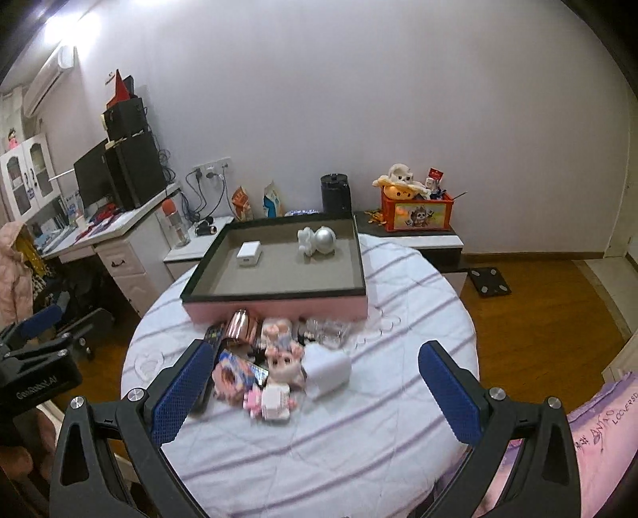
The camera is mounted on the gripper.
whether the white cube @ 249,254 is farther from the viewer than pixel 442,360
Yes
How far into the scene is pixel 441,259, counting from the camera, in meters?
About 1.027 m
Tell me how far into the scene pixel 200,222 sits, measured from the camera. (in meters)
About 1.318 m
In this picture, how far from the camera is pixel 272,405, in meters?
About 0.235 m
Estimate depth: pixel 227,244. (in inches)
About 20.4 in
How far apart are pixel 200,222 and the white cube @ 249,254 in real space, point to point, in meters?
About 1.047 m
